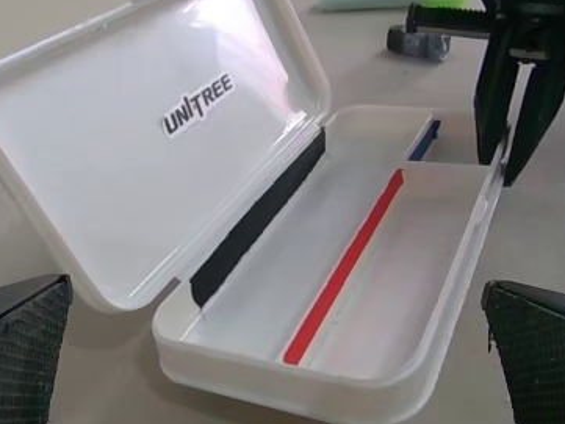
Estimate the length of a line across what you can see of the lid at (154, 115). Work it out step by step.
Actual span: about 8.8 cm
Endpoints: (105, 16), (218, 243)
Apparent span = sqrt((218 - 105)^2 + (243 - 16)^2) = 254 px
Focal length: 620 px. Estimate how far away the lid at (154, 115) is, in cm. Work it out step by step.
Depth = focal length * actual span / apparent span = 620 * 8.8 / 254 = 21.5 cm
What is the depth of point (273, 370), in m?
0.179
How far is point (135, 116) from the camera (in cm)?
21.3
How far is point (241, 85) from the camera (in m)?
0.262
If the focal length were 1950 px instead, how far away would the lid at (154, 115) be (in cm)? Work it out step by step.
Depth = focal length * actual span / apparent span = 1950 * 8.8 / 254 = 67.6 cm
